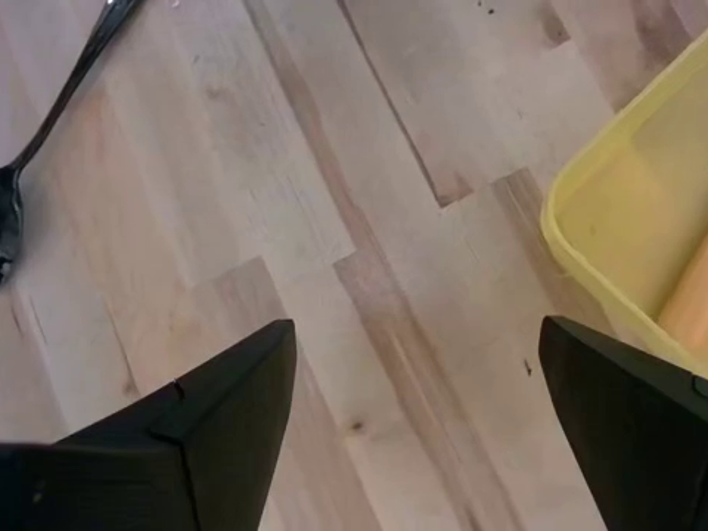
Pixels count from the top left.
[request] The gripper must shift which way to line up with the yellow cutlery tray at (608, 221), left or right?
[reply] Right
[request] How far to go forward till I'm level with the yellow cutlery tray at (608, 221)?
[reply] ~4.2 in
